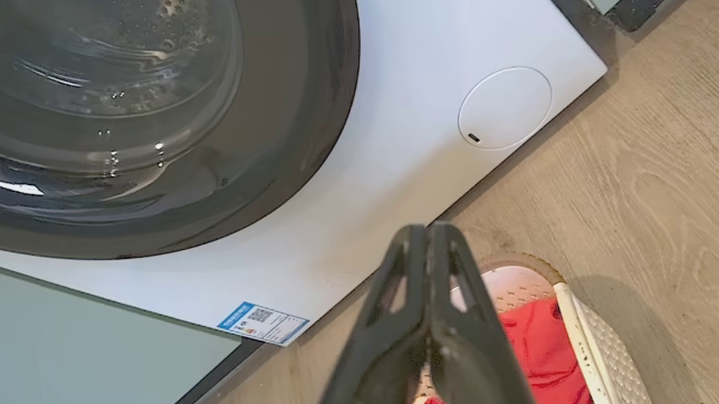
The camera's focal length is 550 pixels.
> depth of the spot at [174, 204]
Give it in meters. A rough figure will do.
0.59
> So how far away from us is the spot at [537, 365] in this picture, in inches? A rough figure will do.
19
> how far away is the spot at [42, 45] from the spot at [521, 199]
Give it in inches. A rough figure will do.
20
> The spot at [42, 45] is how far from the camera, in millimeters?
497
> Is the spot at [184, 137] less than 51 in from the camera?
yes
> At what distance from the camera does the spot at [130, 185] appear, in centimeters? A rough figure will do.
59
